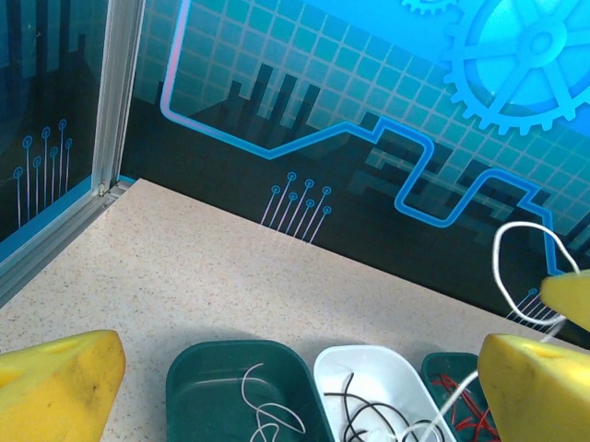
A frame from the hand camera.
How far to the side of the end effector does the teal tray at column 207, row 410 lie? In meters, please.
Left by 0.104m.
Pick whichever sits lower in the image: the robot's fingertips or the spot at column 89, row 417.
The spot at column 89, row 417.
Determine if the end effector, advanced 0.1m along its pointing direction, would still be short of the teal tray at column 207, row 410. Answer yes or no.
Yes.
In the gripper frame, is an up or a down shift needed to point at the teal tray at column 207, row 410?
Down.
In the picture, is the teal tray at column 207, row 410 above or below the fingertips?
Below.
